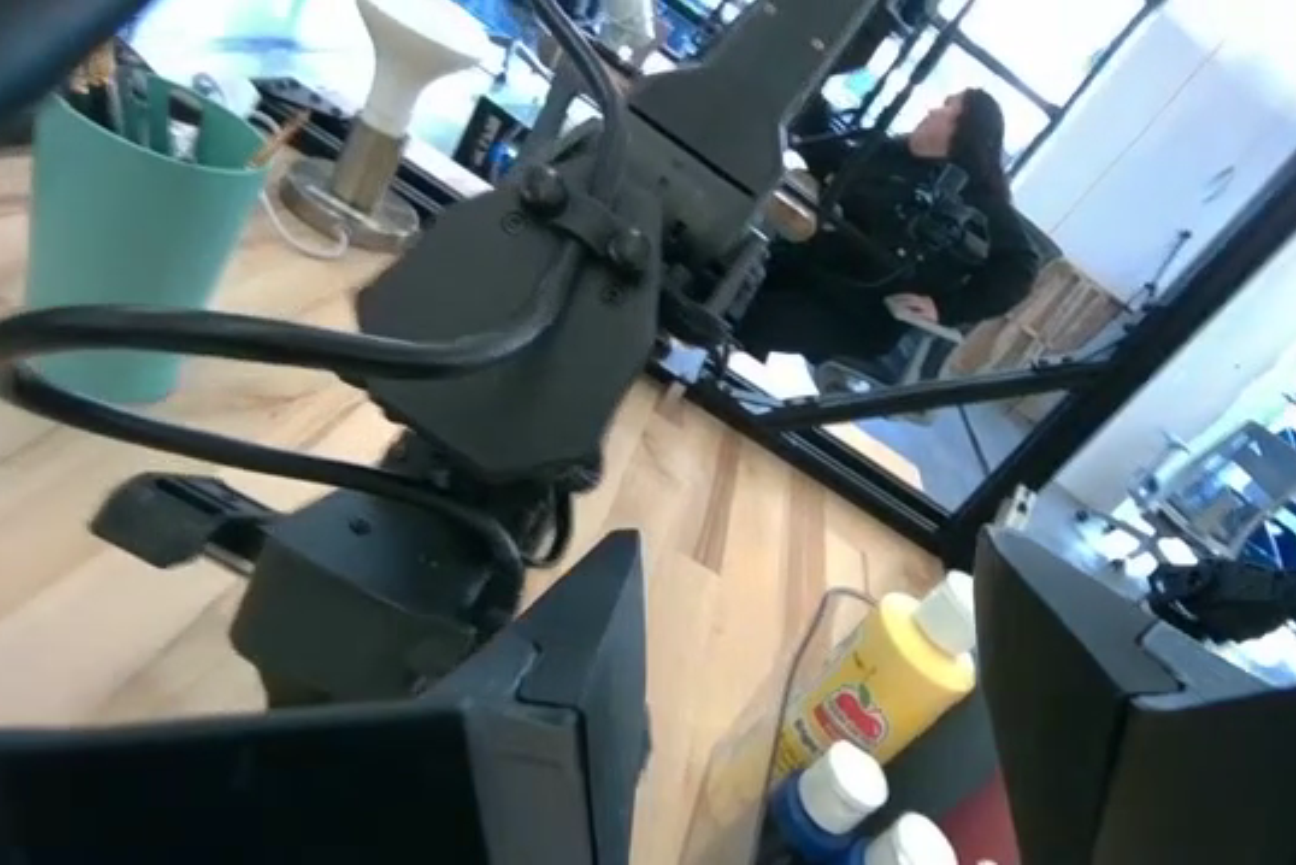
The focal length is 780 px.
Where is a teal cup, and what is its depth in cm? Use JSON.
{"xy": [138, 213], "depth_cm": 30.4}
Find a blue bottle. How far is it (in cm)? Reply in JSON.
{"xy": [825, 801], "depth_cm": 29.4}
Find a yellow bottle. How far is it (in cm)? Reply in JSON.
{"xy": [899, 673], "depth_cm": 31.2}
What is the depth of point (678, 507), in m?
0.57
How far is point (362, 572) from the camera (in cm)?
19.6
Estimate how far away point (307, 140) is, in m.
0.65
